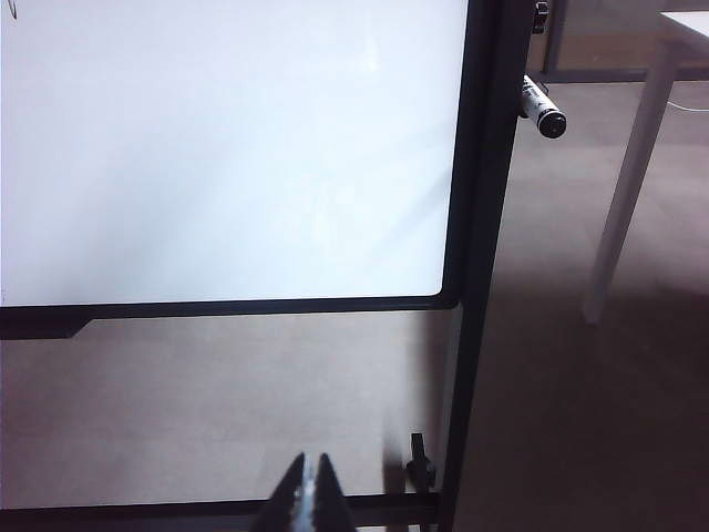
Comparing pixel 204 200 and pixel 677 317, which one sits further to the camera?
pixel 677 317

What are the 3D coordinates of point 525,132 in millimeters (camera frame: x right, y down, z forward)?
(811, -650, 2490)

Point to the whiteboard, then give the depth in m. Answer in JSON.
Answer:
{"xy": [222, 144], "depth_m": 0.360}

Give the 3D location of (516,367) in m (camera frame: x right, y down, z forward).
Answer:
(0.395, 0.261, 1.280)

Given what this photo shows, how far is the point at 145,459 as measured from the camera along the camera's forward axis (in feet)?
3.722

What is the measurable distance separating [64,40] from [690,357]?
145.7 cm

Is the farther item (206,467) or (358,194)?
(206,467)

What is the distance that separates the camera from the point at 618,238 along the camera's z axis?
123.6cm

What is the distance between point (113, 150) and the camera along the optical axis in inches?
14.19

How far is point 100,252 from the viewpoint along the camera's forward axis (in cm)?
41.2

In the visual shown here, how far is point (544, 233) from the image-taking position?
5.779ft

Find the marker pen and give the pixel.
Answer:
(538, 110)

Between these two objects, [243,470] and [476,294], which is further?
[243,470]

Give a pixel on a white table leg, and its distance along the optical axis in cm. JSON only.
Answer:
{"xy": [633, 187], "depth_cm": 115.3}

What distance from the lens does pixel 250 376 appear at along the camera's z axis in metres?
1.322

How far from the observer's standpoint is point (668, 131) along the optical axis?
2465 mm

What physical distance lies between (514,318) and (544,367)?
18.0cm

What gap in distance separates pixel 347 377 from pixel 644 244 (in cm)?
110.6

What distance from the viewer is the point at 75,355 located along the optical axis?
1404 mm

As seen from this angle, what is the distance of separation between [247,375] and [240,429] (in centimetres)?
16.7
